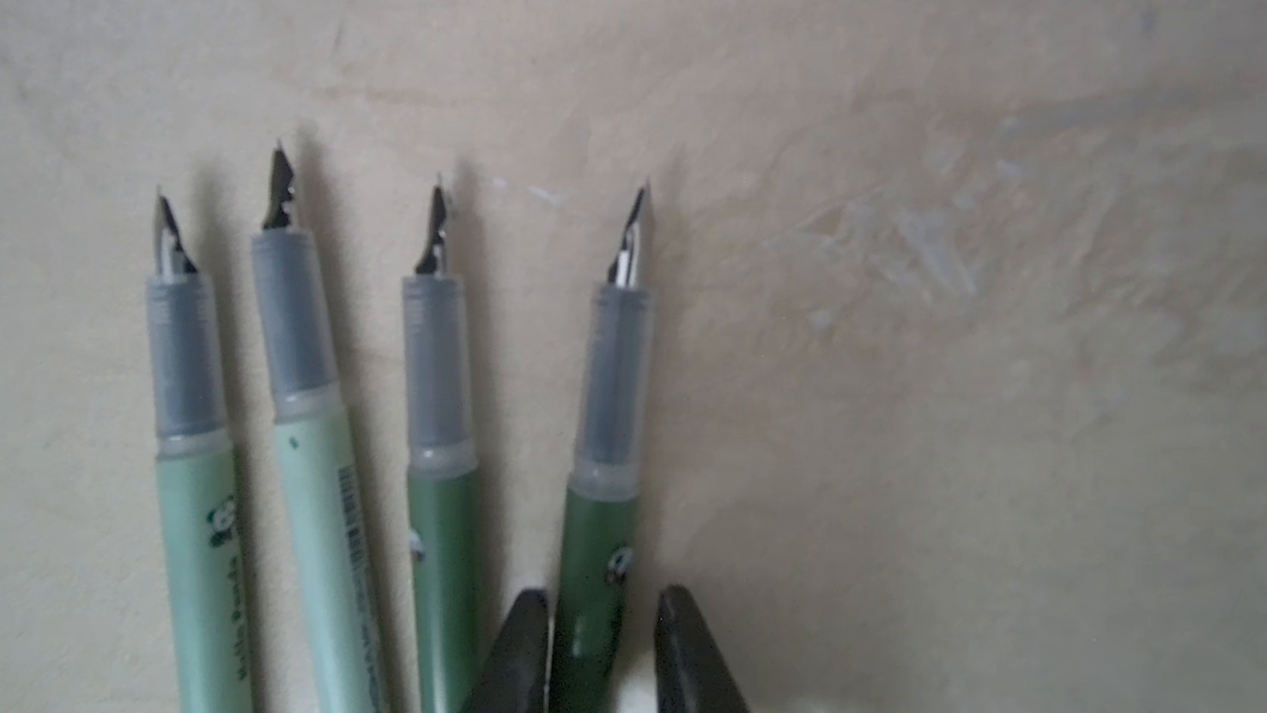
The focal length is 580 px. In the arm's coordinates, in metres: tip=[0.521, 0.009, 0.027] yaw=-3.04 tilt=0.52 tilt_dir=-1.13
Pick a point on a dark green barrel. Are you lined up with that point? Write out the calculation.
Dark green barrel: at (596, 533)
Going straight down, the gripper lands at: (596, 631)
Offset right in the image ≈ 0.001 m
Offset up in the image ≈ 0.015 m
Image right, in the arm's axes = (cos(yaw), sin(yaw)) = (cos(-3.04), sin(-3.04)) = (-0.995, -0.101)
Image up, in the arm's axes = (-sin(yaw), cos(yaw)) = (0.101, -0.995)
Move = offset right × image right + offset up × image up = 0.001 × (-0.995, -0.101) + 0.015 × (0.101, -0.995) = (0.001, -0.015) m
Goal = tip + move = (0.521, 0.009) + (0.001, -0.015) = (0.522, -0.006) m
Distance to move = √(0.001² + (-0.015)²) = 0.015 m
Lined up (within 0.02 m)? 0.015 < 0.02, so yes
